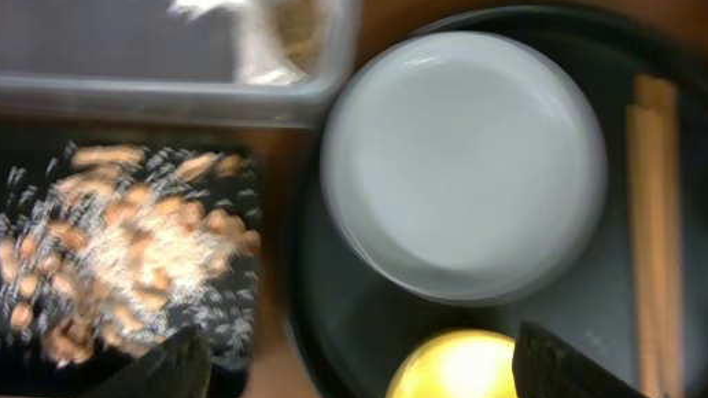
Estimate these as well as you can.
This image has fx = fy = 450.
Q1. What's the camera depth reading for pixel (349, 83)? Use centimetres.
A1. The depth is 31.0 cm.

Q2. What's the camera depth reading for pixel (659, 272)? Use centimetres.
A2. The depth is 32.4 cm.

Q3. What's the camera depth reading for pixel (225, 48)? Use centimetres.
A3. The depth is 32.9 cm.

Q4. What's the camera depth reading for pixel (655, 363)? Use centimetres.
A4. The depth is 32.6 cm.

